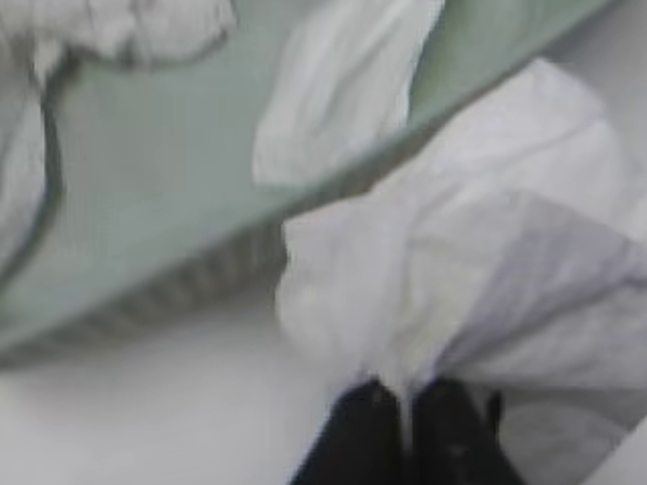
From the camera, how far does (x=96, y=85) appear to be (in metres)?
0.264

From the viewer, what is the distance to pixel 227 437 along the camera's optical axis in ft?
0.782

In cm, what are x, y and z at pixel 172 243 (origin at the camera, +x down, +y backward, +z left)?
(0.0, -25.4, 3.8)

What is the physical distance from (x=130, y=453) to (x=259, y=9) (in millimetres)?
121

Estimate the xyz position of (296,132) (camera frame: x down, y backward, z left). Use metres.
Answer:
(-0.029, -0.257, 0.007)

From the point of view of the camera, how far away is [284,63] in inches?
10.40

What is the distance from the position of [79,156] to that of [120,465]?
0.079 metres

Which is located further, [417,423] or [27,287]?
[27,287]

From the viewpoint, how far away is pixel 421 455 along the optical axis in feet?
0.337

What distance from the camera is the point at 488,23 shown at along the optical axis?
0.272 meters

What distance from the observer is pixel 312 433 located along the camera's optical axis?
24.1 centimetres

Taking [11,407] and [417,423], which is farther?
[11,407]

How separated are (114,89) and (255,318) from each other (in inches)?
2.87

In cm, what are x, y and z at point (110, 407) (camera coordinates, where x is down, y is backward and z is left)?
(3.8, -23.6, 4.9)

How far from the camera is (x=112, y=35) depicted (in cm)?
25.8

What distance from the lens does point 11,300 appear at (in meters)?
0.240

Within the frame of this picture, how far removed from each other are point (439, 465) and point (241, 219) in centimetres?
8.0

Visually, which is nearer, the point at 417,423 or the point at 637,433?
the point at 417,423

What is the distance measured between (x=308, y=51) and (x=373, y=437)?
17.4cm

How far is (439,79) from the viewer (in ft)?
0.876
